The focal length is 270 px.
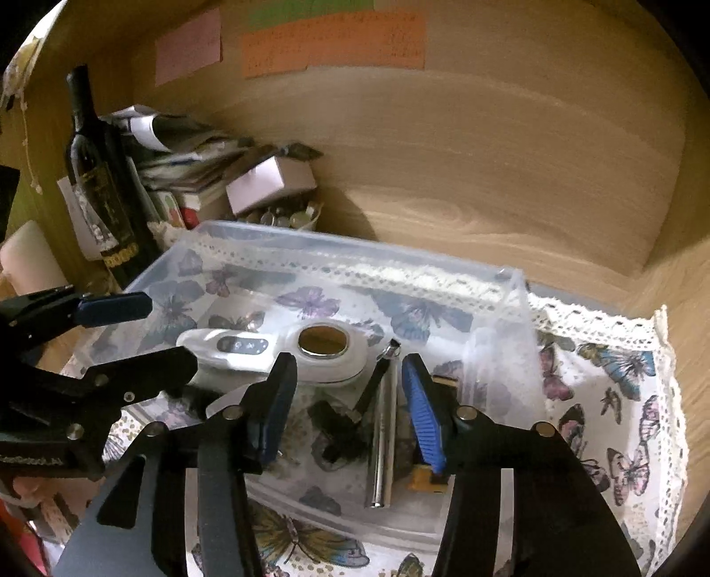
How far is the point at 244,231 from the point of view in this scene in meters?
0.209

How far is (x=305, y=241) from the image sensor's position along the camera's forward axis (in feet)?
0.651

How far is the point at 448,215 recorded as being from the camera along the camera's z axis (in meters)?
0.273

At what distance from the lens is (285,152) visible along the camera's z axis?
240 mm

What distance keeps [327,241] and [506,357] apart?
0.166 m

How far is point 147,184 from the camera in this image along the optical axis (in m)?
0.222

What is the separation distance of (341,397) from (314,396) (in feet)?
0.061

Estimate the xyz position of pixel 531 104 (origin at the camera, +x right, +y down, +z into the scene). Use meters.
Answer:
(0.167, -0.174, 0.162)

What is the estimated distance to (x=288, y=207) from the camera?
0.880 ft

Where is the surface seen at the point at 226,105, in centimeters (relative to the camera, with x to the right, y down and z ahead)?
(-15.4, -23.9, 26.2)

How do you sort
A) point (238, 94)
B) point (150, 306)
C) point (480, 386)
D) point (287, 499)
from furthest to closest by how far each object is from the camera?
point (238, 94)
point (480, 386)
point (150, 306)
point (287, 499)

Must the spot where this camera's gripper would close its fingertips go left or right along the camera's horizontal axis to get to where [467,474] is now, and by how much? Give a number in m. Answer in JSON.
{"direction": "right", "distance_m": 0.029}

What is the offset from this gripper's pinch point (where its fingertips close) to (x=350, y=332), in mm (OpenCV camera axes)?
(0, -13, 42)

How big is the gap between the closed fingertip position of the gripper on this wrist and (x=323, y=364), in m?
0.030

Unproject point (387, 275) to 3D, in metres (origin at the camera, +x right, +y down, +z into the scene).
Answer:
(0.036, -0.018, 0.254)

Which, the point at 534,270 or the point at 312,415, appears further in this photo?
the point at 534,270

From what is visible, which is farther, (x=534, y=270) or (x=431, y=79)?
(x=534, y=270)

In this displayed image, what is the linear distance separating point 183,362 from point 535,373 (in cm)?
16.2

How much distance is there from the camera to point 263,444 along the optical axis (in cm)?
6.6

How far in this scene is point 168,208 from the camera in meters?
0.250

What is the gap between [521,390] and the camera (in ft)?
0.544

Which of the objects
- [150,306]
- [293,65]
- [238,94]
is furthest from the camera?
[238,94]

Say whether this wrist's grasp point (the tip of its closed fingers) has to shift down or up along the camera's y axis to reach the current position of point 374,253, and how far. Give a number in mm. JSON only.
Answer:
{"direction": "up", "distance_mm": 65}

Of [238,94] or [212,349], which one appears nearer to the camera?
[212,349]

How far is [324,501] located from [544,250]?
0.314m

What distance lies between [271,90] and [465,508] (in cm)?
35.7

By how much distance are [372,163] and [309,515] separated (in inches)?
12.04
